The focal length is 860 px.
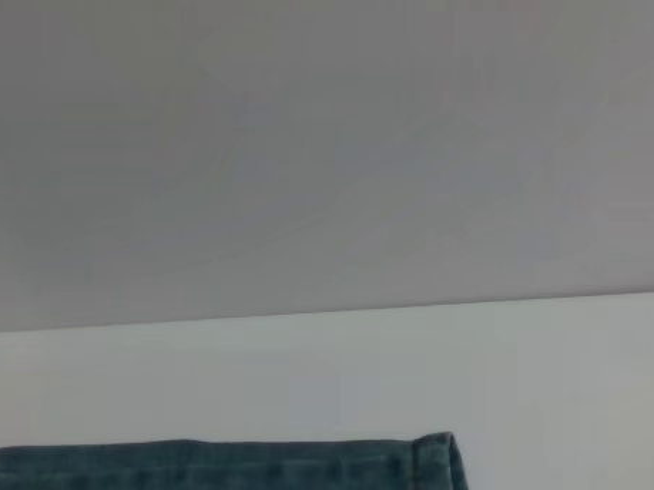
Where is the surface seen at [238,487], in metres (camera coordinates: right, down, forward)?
(-0.040, 0.109, 0.388)

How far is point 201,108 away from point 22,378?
18.5 centimetres

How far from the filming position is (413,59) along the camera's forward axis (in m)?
0.38

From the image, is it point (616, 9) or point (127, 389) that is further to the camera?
point (127, 389)

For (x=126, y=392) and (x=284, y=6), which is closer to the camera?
(x=284, y=6)

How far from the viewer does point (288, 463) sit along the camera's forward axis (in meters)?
0.40

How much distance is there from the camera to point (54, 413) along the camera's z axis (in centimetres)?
44.6

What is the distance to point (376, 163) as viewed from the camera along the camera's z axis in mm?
416

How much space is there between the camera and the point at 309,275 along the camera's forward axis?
466 millimetres

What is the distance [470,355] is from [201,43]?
0.20 meters

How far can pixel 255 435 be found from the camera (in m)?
0.41

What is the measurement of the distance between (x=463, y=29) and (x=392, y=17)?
31 mm

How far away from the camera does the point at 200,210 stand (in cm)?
44.1

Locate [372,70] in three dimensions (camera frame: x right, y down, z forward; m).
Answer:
(0.020, -0.077, 0.383)

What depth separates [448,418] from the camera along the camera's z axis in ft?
1.34

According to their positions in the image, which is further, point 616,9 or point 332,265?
point 332,265

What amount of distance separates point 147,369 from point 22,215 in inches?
4.02

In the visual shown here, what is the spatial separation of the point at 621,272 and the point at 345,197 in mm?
155

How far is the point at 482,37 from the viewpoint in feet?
1.22

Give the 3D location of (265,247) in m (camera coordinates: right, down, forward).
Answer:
(-0.032, 0.001, 0.455)

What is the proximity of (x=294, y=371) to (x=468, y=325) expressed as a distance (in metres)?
0.10
